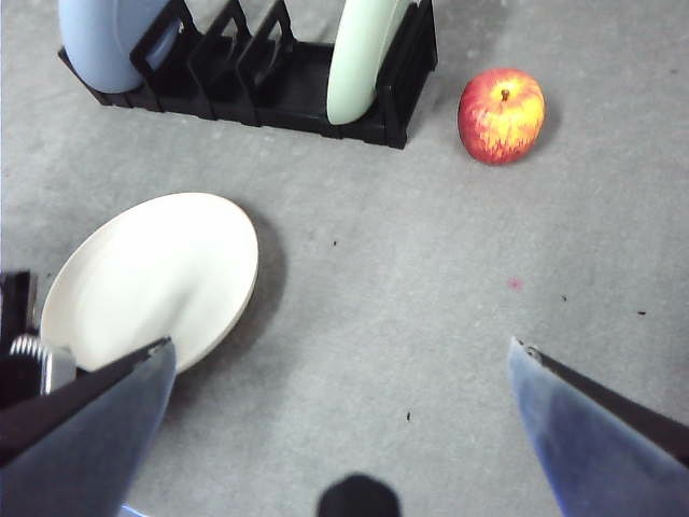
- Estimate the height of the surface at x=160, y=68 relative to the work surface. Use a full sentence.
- Relative to the work surface, the height of the surface at x=160, y=68 is 1.3 inches.
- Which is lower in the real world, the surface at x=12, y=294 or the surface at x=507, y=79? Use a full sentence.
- The one that's lower is the surface at x=507, y=79.
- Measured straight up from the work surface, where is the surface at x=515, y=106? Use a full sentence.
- Measured up from the work surface, the surface at x=515, y=106 is at 2.5 inches.
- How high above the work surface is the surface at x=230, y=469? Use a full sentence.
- Relative to the work surface, the height of the surface at x=230, y=469 is 0.0 inches.
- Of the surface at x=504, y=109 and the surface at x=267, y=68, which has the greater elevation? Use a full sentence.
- Of the surface at x=504, y=109 and the surface at x=267, y=68, the surface at x=504, y=109 is higher.
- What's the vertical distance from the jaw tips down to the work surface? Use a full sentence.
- The tool tip's height over the work surface is 9.5 inches.
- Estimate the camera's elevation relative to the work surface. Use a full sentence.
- The camera is 14.5 inches above the work surface.
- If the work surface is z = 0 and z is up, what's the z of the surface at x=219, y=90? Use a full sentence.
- Relative to the work surface, the height of the surface at x=219, y=90 is 0.8 inches.
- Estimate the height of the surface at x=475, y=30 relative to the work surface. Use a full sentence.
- The surface at x=475, y=30 is 0.0 inches above the work surface.
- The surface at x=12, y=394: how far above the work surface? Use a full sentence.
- Measured up from the work surface, the surface at x=12, y=394 is at 5.2 inches.
